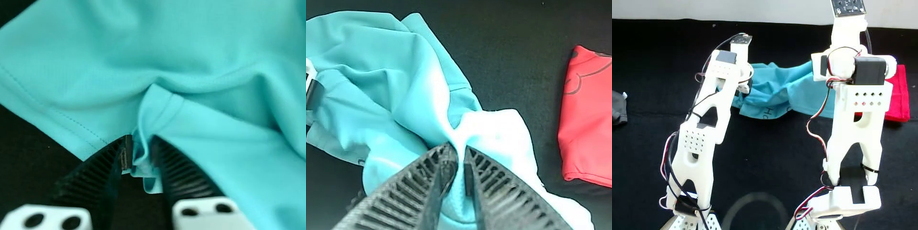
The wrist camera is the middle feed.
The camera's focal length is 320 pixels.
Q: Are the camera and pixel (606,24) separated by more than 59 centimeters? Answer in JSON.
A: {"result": false}
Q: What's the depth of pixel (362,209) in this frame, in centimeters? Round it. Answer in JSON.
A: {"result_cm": 10}
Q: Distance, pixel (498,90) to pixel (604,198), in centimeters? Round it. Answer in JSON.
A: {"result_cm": 15}
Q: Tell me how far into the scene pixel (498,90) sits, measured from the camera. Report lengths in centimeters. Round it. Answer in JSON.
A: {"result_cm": 33}
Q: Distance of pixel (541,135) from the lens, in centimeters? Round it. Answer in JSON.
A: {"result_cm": 33}
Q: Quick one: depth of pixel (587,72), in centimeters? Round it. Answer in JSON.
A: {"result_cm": 31}
